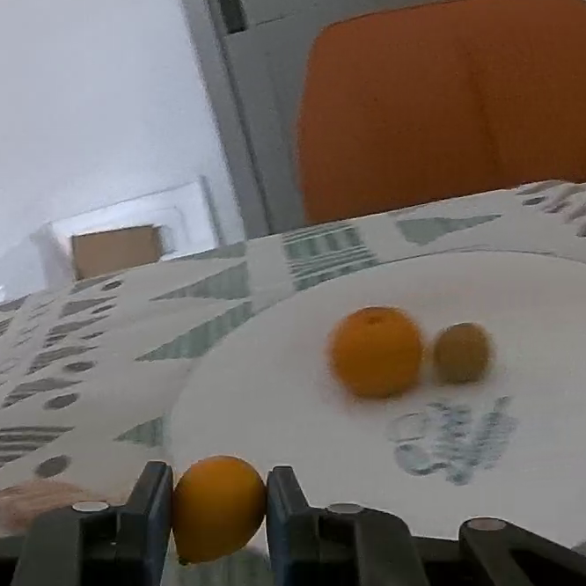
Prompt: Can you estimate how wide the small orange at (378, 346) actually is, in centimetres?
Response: 4.1 centimeters.

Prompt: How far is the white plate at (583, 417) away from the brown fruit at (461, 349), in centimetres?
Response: 6.4 centimeters.

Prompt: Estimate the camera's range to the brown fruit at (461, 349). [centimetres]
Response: 27.3 centimeters.

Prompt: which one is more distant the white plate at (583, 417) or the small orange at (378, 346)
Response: The small orange.

